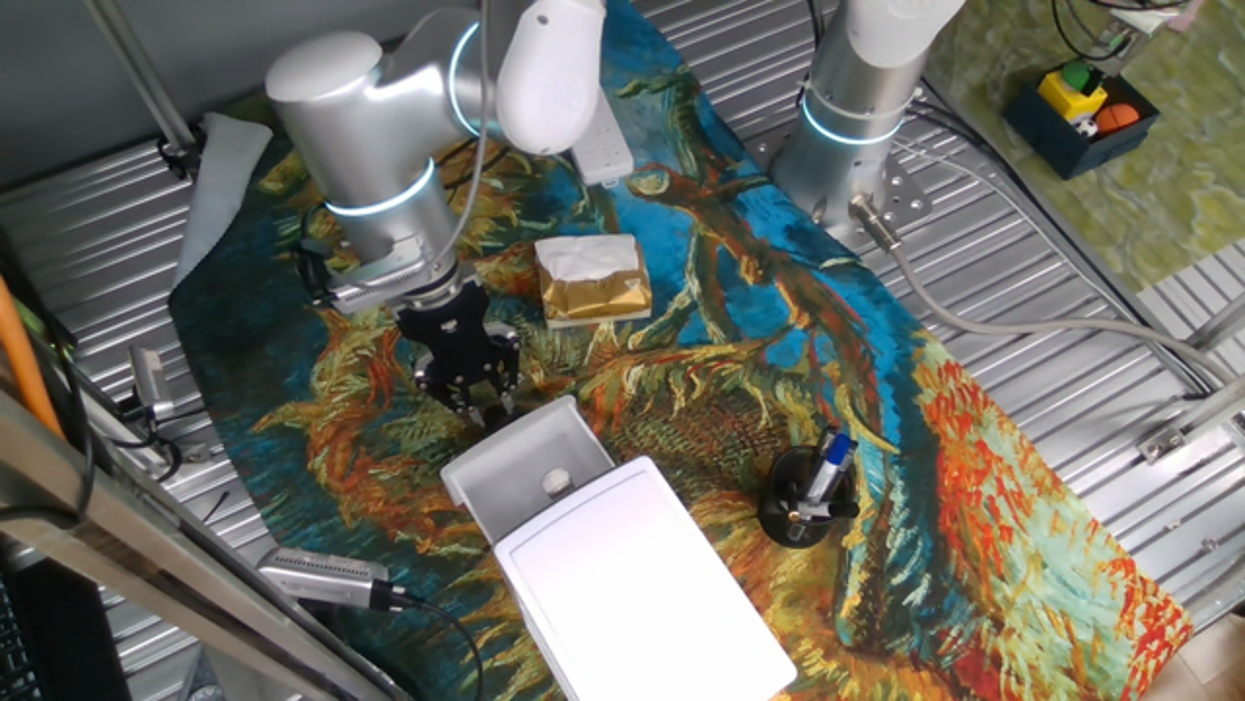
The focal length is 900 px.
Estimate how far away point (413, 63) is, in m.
0.712
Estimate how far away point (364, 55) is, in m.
0.692
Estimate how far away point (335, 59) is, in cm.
67.6
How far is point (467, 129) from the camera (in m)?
0.758
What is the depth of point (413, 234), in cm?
78.8
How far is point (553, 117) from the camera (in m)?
0.707
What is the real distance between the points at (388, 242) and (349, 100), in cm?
13.3
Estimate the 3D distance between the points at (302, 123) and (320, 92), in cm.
3.4
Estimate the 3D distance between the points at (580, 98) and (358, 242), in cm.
23.7
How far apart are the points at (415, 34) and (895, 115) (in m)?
0.592
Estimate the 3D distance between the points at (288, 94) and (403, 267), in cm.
18.0
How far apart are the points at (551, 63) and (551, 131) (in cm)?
5.2
